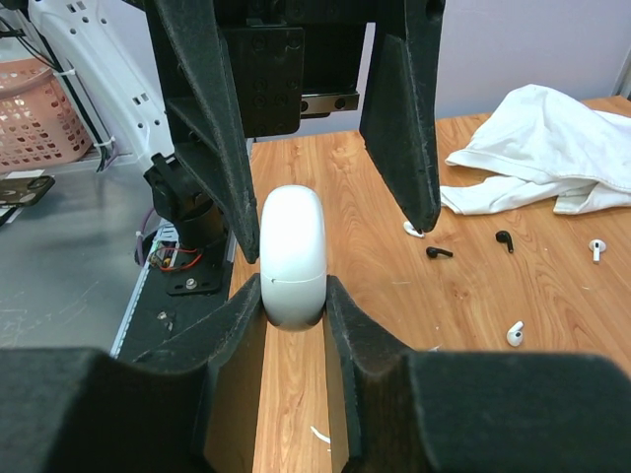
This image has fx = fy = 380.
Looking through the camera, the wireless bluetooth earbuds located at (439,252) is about 47.8 cm away.
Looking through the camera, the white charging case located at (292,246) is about 11.1 cm away.
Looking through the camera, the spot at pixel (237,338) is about 8.6 cm away.
